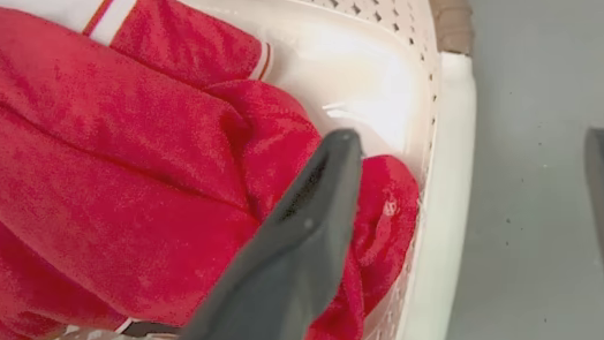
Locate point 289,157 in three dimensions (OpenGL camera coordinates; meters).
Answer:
(-0.005, 0.007, -0.290)

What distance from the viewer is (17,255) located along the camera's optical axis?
28.9 centimetres

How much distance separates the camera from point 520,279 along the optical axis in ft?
0.937

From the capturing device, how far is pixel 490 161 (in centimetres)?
28.9

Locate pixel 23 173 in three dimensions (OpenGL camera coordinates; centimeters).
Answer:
(-11.2, 0.0, -27.3)

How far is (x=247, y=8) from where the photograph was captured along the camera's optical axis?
318 millimetres

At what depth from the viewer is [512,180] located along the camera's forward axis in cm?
28.6

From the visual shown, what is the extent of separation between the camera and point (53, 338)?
1.052 ft

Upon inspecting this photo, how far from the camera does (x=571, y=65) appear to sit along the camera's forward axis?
0.912 ft

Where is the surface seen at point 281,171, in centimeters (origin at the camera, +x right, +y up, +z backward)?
(-0.9, 0.0, -28.8)

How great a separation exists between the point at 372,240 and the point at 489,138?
3.19 inches

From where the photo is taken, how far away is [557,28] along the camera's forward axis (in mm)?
280

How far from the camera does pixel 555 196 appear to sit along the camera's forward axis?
28.1cm

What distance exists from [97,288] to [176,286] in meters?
0.031
